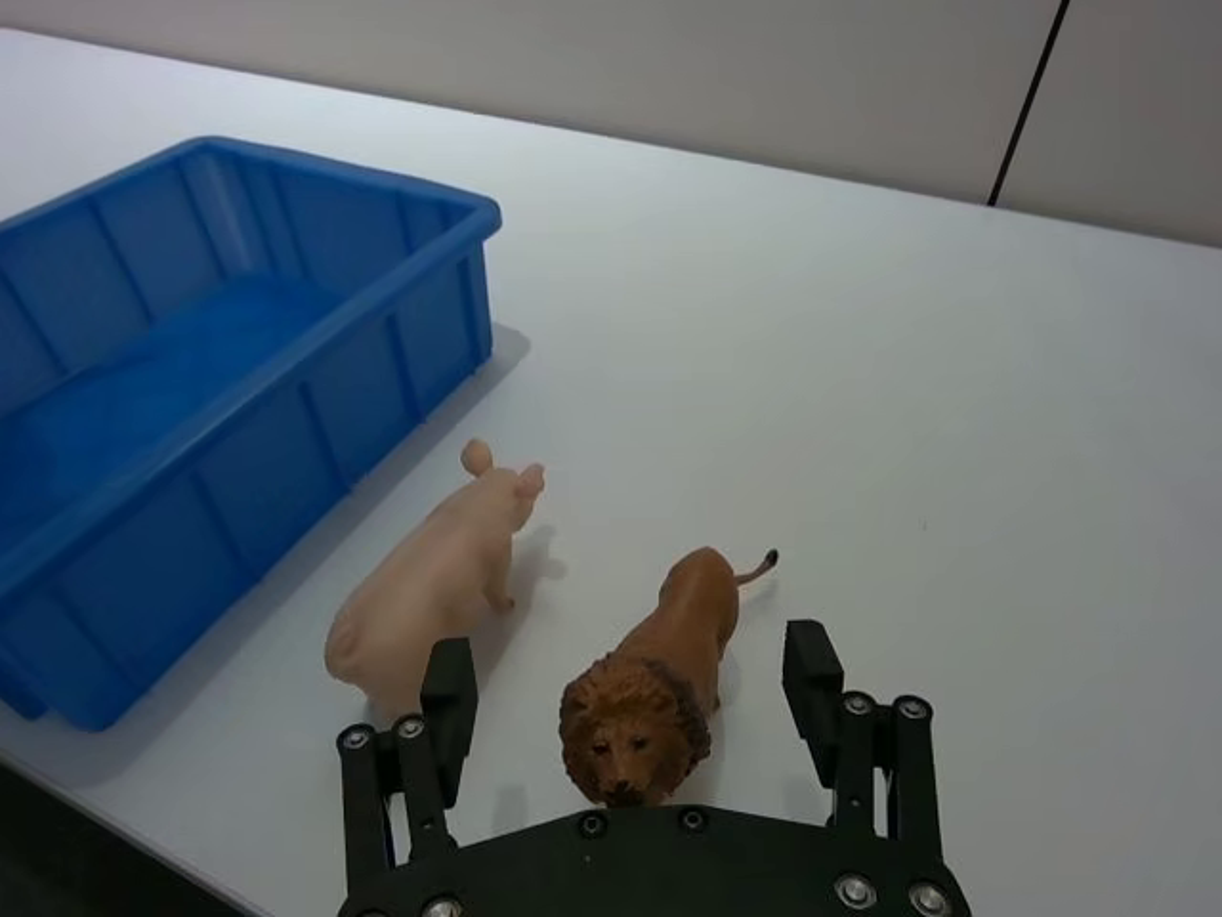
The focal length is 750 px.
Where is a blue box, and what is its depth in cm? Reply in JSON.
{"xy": [115, 518], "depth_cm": 19.4}
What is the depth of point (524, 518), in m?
0.245
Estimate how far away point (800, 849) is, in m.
0.106
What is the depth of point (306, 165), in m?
0.346
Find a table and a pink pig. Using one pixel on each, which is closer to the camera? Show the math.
Table: at (860, 383), depth ≈ 34.3 cm
Pink pig: at (430, 595), depth ≈ 20.8 cm
Compare the depths: 20.8 < 34.3
Closer: pink pig
